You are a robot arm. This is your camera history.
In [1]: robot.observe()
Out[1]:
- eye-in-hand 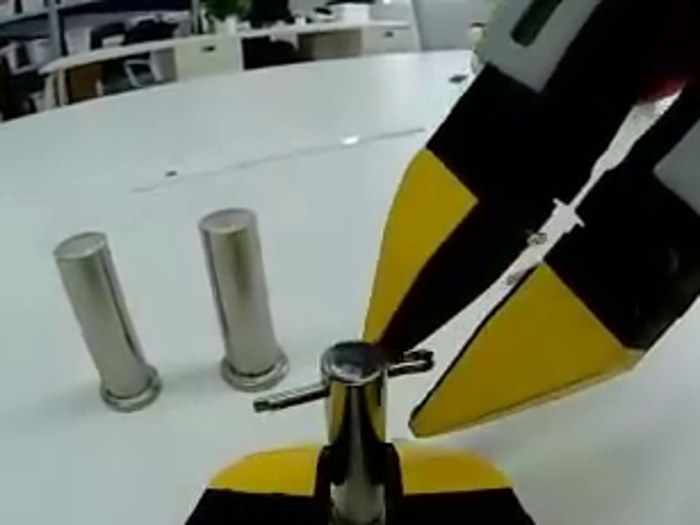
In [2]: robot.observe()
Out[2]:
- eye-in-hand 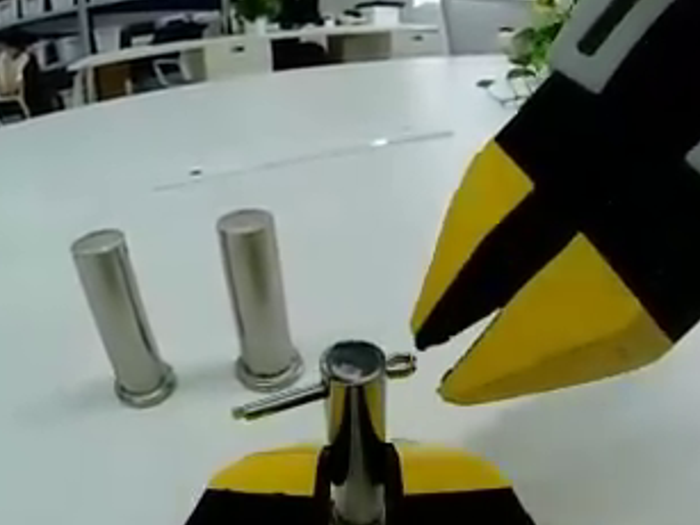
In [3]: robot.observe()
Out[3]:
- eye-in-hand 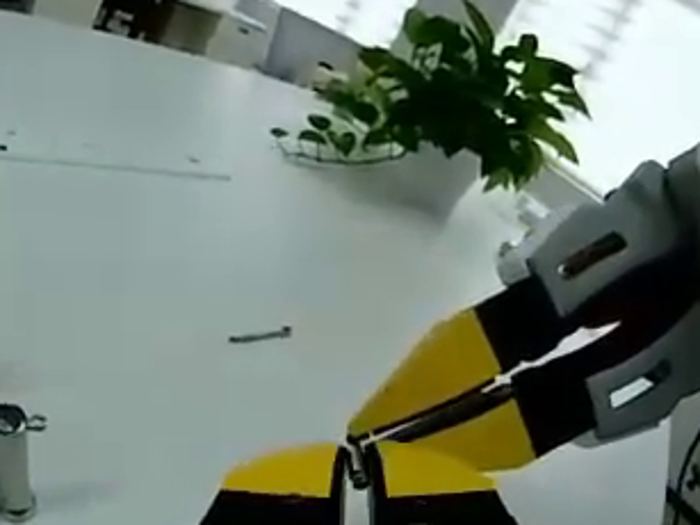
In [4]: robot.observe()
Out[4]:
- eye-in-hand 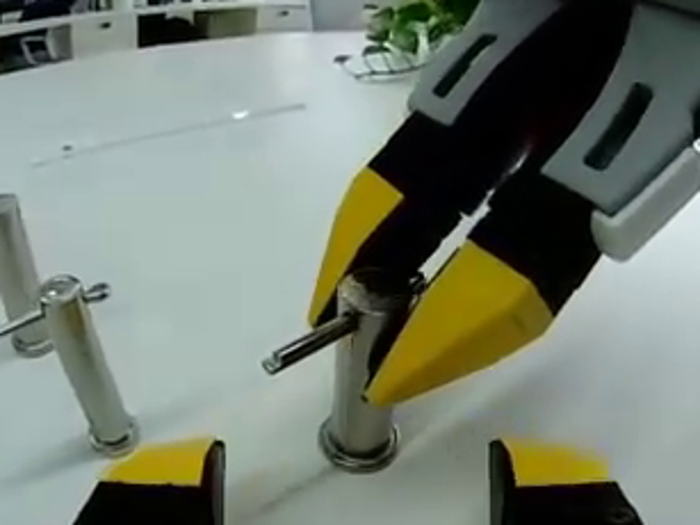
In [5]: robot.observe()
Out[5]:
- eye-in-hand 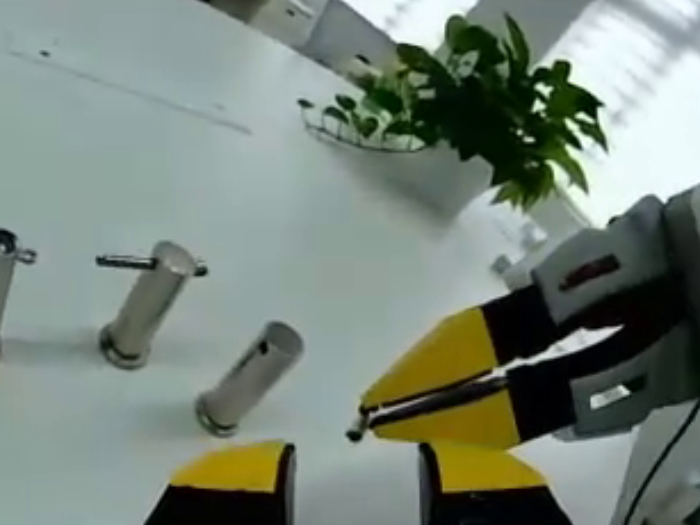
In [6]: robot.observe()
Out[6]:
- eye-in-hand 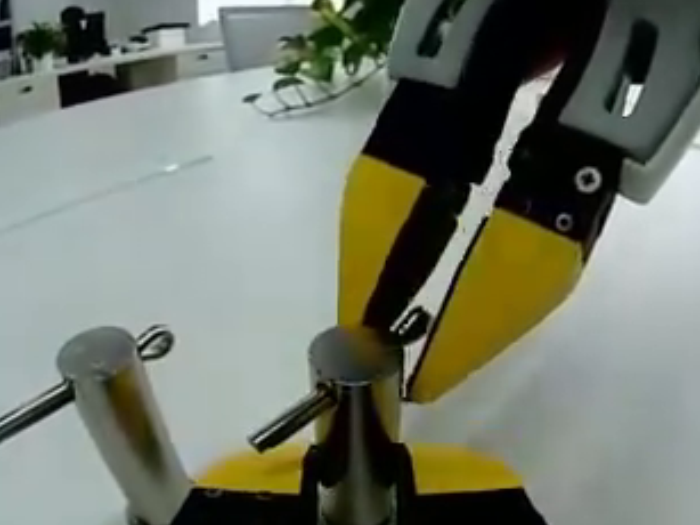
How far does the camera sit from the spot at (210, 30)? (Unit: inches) 143.9
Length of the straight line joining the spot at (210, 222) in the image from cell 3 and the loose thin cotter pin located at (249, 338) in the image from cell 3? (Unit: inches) 5.8
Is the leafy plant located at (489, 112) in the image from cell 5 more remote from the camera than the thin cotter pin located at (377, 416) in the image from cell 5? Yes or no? Yes.
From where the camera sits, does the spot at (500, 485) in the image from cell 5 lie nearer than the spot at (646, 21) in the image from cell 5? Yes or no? Yes.
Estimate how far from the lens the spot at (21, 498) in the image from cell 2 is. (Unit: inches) 4.8
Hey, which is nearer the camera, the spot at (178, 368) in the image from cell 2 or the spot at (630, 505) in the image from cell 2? spot at (630, 505) in the image from cell 2
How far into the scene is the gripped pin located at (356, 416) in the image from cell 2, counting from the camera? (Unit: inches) 3.9
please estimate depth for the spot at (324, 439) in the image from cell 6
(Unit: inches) 4.1
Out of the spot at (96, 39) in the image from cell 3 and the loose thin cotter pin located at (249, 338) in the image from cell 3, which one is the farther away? spot at (96, 39) in the image from cell 3
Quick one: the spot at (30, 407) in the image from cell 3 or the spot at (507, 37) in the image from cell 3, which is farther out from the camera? spot at (507, 37) in the image from cell 3
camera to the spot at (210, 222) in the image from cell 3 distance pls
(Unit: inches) 16.6
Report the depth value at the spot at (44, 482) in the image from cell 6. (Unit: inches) 5.0
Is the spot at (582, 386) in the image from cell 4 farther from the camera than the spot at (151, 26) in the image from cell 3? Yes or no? No.
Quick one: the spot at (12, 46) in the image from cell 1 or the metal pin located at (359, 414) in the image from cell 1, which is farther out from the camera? spot at (12, 46) in the image from cell 1
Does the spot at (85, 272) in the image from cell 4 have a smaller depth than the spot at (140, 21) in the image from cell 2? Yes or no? Yes.
